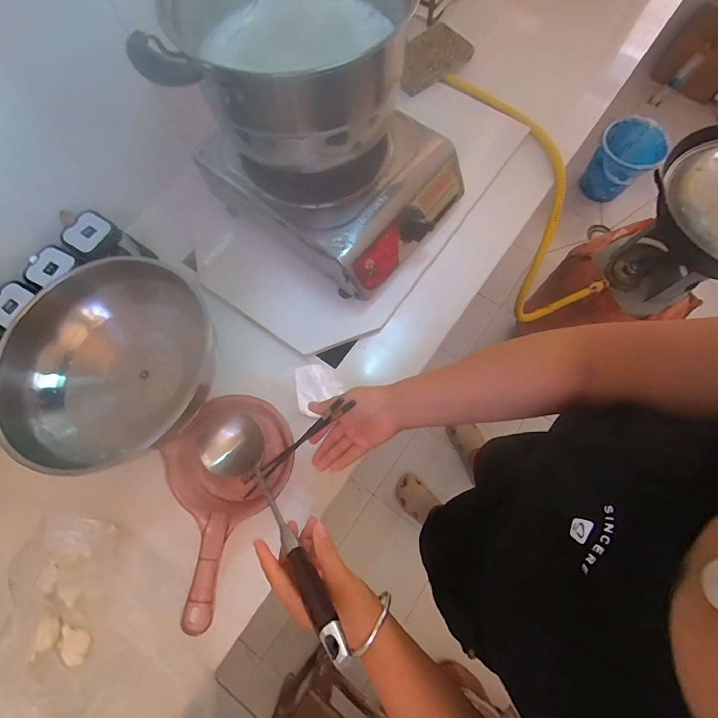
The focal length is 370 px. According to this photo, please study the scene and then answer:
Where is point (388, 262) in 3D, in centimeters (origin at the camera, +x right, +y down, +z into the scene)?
(4.8, -15.7, 61.0)

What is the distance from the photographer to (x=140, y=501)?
1.856 feet

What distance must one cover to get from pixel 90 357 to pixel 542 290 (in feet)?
3.840

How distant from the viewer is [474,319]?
64.96 inches

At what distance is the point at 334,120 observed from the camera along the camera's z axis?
0.507m

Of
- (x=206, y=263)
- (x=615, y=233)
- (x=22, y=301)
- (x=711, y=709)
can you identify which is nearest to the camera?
(x=711, y=709)

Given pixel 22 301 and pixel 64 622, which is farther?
pixel 22 301

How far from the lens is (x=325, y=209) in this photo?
0.575 metres

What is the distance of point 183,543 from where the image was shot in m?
0.556

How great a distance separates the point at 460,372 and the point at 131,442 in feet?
1.403

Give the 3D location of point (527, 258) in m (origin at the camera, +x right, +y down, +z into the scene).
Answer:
(0.758, -0.453, 1.679)

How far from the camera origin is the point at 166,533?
55.6 cm

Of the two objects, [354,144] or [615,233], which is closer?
[354,144]

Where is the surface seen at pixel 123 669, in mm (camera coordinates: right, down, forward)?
(-320, 422, 508)

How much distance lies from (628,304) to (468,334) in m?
0.729

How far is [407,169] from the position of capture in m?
0.604

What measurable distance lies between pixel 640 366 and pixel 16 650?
0.675m

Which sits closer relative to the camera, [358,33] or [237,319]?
[358,33]

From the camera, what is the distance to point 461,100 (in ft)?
2.634

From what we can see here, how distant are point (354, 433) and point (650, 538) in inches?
18.07

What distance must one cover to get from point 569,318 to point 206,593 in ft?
3.498

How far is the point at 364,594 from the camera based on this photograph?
1.244 ft

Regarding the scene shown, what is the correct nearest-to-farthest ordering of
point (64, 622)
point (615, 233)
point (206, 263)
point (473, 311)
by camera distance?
point (64, 622), point (206, 263), point (615, 233), point (473, 311)
